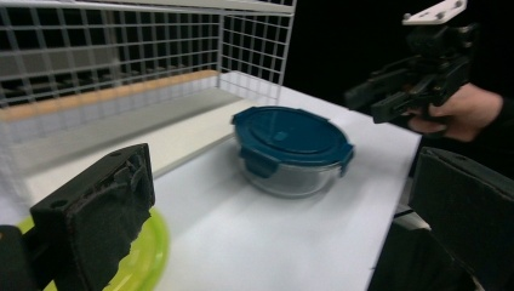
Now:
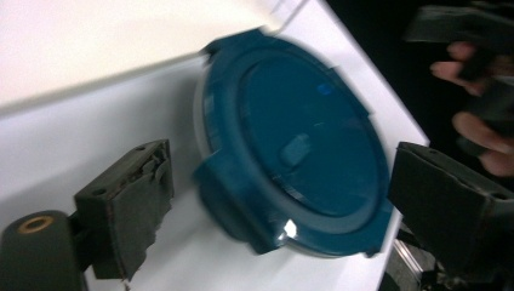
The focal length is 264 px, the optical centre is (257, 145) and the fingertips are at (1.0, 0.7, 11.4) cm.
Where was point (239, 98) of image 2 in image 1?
[249, 128]
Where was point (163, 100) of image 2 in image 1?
[223, 156]
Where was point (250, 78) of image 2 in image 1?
[252, 121]
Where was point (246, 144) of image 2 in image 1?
[256, 138]
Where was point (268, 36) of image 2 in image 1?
[258, 108]
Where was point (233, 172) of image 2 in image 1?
[252, 145]
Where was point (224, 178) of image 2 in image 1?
[248, 147]
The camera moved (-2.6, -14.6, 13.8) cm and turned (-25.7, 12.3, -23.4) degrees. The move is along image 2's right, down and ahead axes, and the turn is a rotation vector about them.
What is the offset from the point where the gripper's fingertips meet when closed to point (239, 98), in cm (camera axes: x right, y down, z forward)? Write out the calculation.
Same point in image 1: (249, 128)
Lens distortion: small
Corrected for the turn = (249, 128) rotated by (25.7, -12.3, 23.4) degrees = (222, -18)
Disparity in y = -18 - 98 = -116 px
Pixels from centre = -18 - 145 = -163 px
Depth = (focal length · move down - pixels from centre · move ahead) / disparity = (264 · (-14.6) - (-163) · 13.8) / (-116) = (-3854.4 - (-2249.4)) / (-116) = -1605 / (-116) = 13.8 cm
Right of the camera = (x - centre x) · depth / focal length = (239 - 257) · 13.8 / 264 = -0.9 cm
Down from the camera = (y - centre y) · depth / focal length = (98 - 145) · 13.8 / 264 = -2.5 cm
From the fingertips = (right, down, depth) - fingertips = (-0.9, -2.5, 13.8) - (1.0, 0.7, 11.4) = (-1.9, -3.2, 2.4) cm
If I closed now, would that point be between the fingertips? no
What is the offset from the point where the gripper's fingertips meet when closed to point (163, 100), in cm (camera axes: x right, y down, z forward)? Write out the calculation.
Same point in image 1: (223, 156)
Lens distortion: small
Corrected for the turn = (223, 156) rotated by (25.7, -12.3, 23.4) degrees = (182, 1)
Disparity in y = 1 - 100 = -99 px
Pixels from centre = 1 - 145 = -144 px
Depth = (focal length · move down - pixels from centre · move ahead) / disparity = (264 · (-14.6) - (-144) · 13.8) / (-99) = (-3854.4 - (-1987.2)) / (-99) = -1867.2 / (-99) = 18.9 cm
Right of the camera = (x - centre x) · depth / focal length = (163 - 257) · 18.9 / 264 = -6.7 cm
Down from the camera = (y - centre y) · depth / focal length = (100 - 145) · 18.9 / 264 = -3.2 cm
From the fingertips = (right, down, depth) - fingertips = (-6.7, -3.2, 18.9) - (1.0, 0.7, 11.4) = (-7.7, -3.9, 7.5) cm
If I closed now, would that point be between the fingertips? no
